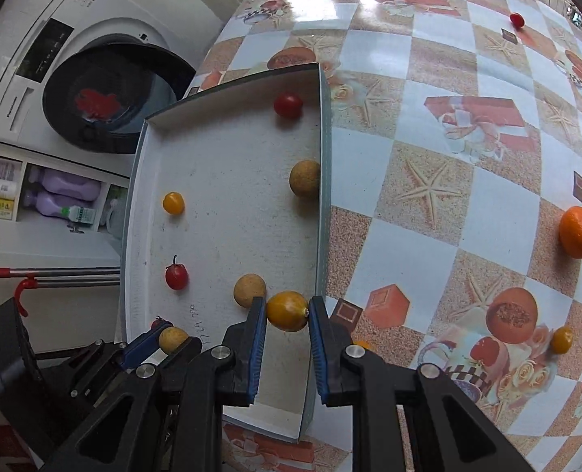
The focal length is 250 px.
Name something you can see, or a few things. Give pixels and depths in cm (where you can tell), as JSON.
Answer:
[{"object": "washing machine", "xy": [89, 79]}, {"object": "yellow-orange cherry tomato", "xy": [287, 311], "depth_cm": 11.1}]

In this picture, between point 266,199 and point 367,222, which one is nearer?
point 367,222

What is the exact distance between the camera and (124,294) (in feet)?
0.73

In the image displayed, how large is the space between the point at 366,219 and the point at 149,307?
0.24 meters

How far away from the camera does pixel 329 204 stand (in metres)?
0.18

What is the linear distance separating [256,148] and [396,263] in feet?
0.49

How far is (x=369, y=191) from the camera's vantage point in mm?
173

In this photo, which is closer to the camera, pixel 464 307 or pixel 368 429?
pixel 368 429

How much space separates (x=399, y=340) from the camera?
6.04 inches

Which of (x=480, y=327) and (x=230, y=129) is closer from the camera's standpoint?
(x=480, y=327)

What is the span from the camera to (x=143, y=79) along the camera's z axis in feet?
1.37

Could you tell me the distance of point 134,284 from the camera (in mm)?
236

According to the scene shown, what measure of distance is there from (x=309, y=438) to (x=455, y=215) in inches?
8.51

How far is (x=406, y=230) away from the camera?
0.16 m

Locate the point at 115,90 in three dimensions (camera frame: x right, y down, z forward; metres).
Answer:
(-0.405, -0.345, 0.401)

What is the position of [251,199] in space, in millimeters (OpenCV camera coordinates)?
(-32, -30, 203)

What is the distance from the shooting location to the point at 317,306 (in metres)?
0.11
